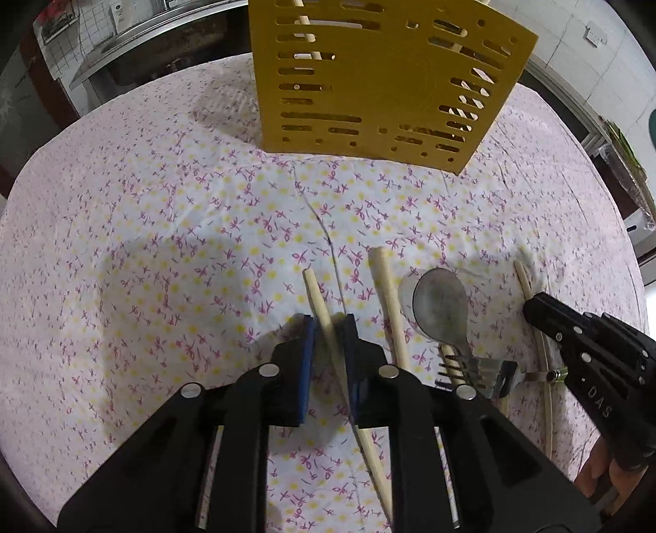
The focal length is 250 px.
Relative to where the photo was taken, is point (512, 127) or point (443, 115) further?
point (512, 127)

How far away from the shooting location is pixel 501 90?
0.10 metres

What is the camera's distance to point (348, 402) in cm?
11.0

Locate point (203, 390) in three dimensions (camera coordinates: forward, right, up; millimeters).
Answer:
(67, -40, -41)

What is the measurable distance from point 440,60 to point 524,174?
0.17 metres

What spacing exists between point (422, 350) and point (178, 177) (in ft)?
0.62

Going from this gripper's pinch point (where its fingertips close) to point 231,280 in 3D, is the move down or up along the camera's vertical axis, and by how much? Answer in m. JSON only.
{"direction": "up", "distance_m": 0.025}

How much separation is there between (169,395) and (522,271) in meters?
0.24

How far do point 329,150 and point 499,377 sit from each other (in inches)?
7.02

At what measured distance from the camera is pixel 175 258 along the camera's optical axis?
0.421ft

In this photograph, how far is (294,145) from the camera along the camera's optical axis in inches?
6.17

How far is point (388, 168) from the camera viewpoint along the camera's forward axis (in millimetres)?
163

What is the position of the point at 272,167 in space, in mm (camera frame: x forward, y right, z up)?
(155, -36, 62)

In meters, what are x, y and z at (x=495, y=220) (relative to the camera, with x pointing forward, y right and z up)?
(0.158, 0.125, 0.031)

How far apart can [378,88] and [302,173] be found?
0.07 metres

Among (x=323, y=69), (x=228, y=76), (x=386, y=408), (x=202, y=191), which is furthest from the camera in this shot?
(x=228, y=76)

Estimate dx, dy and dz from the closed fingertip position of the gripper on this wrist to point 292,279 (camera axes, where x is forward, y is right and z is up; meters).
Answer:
(0.000, -0.018, 0.026)

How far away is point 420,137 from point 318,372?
15.3 cm

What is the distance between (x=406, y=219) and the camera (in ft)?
0.49

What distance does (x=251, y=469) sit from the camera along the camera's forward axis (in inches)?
1.61

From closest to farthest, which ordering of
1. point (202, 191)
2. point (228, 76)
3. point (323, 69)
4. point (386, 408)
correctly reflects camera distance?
point (386, 408), point (323, 69), point (202, 191), point (228, 76)

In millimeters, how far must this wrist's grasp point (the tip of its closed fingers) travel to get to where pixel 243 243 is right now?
65

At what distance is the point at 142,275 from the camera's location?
12.2 centimetres

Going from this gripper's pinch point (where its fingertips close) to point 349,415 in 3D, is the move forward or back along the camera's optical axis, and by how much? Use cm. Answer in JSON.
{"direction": "back", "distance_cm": 2.2}

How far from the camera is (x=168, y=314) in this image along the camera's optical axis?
0.12m

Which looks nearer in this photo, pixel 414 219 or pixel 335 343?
pixel 335 343

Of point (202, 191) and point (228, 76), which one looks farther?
point (228, 76)
